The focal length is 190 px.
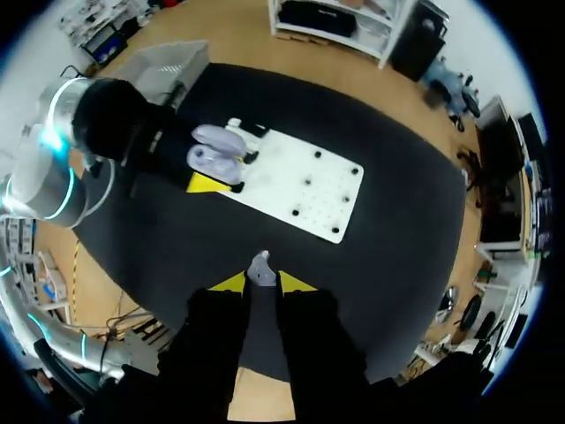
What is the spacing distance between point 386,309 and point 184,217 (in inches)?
18.55

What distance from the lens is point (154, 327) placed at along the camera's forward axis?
0.846 meters

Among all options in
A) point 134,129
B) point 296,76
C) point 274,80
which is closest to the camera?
point 134,129

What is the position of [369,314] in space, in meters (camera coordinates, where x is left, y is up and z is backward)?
(-0.207, -0.226, -0.304)

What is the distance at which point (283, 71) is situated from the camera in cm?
122.9

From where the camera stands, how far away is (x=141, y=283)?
0.331 m

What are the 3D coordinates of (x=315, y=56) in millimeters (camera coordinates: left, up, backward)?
(-403, 1338, -1244)

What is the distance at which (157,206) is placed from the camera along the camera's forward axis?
353 mm

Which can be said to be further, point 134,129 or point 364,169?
point 364,169

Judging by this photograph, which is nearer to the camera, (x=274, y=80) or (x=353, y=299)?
(x=353, y=299)

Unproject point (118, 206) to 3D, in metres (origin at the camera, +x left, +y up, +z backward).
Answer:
(0.382, 0.000, -0.357)

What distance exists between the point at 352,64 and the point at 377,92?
1.242 ft

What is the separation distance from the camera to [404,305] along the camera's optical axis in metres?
0.298

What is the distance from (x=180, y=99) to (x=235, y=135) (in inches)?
15.09

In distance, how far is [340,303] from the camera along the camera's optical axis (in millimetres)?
312

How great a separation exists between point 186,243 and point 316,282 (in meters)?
0.261

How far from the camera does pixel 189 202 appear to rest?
35.2 centimetres

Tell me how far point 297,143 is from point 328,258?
228 millimetres

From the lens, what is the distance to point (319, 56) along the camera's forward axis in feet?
4.083

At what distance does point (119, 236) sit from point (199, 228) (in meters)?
0.238

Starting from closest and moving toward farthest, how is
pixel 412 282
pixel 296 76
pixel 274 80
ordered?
pixel 412 282, pixel 274 80, pixel 296 76

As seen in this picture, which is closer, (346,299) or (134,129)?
(134,129)

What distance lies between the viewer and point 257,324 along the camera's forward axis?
0.314 metres
